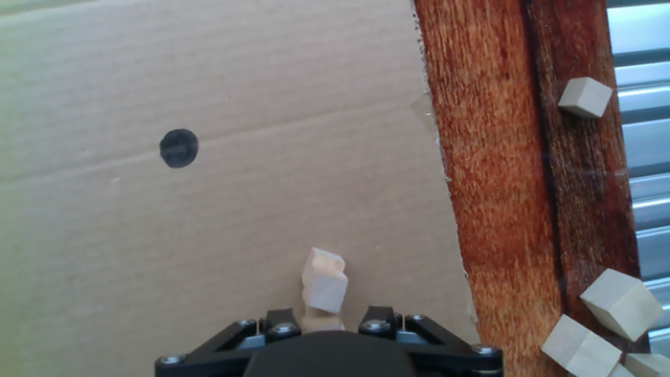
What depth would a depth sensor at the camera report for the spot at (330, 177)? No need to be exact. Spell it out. Two hundred ninety-two millimetres.
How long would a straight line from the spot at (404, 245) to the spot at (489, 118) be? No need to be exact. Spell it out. One hundred one millimetres.
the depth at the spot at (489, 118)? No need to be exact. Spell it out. Three hundred fourteen millimetres.
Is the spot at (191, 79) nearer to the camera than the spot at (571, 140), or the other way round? The spot at (191, 79).
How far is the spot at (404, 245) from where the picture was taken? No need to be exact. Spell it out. Three hundred five millimetres.
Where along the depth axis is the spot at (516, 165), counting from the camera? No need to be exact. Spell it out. Three hundred twenty millimetres.
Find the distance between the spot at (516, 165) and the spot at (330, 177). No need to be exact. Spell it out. One hundred twenty-nine millimetres.
